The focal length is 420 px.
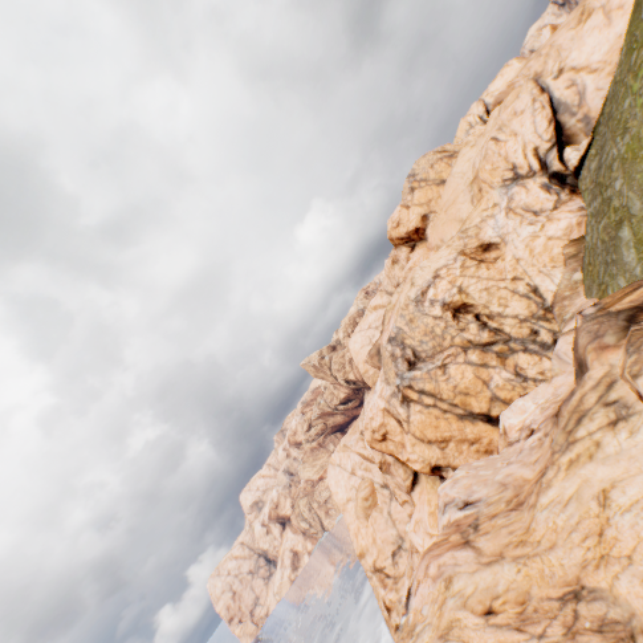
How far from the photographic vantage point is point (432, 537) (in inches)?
1557

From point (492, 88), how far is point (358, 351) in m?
45.4

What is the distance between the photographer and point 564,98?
113 feet

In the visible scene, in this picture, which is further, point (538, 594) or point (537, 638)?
point (538, 594)

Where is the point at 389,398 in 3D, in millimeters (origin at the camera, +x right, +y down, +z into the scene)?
(6604, 7329, 40232)

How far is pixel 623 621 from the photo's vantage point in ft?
36.2

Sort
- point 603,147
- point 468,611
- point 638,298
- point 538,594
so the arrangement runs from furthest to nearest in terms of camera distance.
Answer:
point 603,147 → point 638,298 → point 468,611 → point 538,594

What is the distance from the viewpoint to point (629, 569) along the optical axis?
1180cm

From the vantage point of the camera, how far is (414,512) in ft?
142

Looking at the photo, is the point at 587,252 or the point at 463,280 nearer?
the point at 587,252

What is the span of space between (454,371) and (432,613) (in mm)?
21732

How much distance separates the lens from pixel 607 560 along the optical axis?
12427 millimetres

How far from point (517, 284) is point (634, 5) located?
18132 millimetres

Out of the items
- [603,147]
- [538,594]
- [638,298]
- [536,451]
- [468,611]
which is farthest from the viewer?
[603,147]

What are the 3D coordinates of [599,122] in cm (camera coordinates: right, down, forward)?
(2078, -1472, 3174)

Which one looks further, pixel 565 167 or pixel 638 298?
pixel 565 167

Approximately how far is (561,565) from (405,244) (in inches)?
1986

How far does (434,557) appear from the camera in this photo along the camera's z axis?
57.9 feet

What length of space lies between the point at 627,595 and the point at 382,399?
101 ft

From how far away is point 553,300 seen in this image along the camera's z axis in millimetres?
29767

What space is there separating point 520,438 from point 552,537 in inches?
421

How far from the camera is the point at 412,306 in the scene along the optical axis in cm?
3752

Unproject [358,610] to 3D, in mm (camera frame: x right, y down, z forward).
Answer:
(6800, 50406, 73232)
